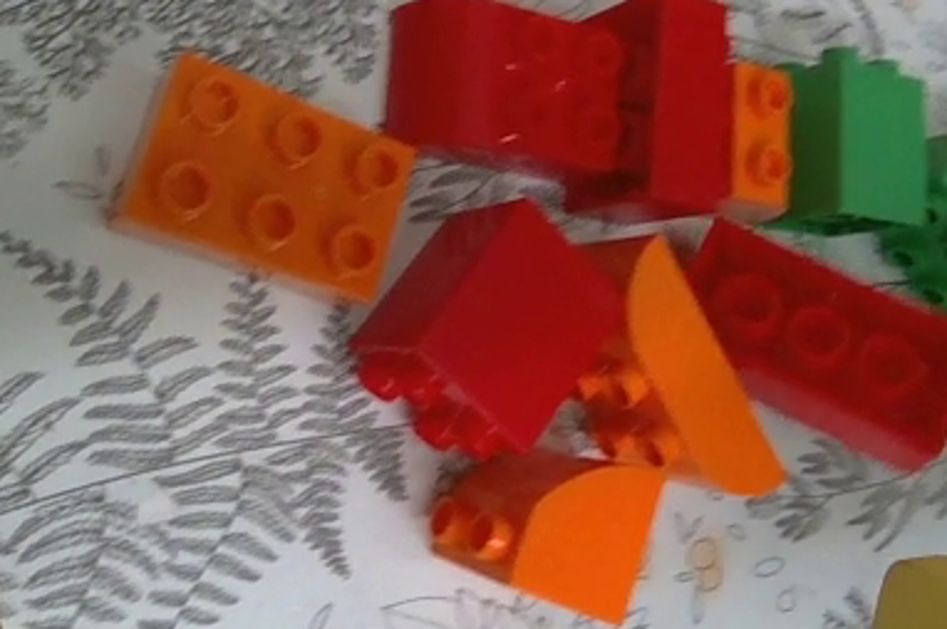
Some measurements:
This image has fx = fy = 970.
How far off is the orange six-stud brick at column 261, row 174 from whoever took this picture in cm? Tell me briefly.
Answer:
The depth of the orange six-stud brick at column 261, row 174 is 17.3cm.
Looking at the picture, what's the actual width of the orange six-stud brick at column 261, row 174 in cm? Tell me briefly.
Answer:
The orange six-stud brick at column 261, row 174 is roughly 3.2cm across.
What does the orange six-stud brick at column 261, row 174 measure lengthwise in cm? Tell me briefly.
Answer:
Lengthwise, the orange six-stud brick at column 261, row 174 comes in at around 4.9cm.
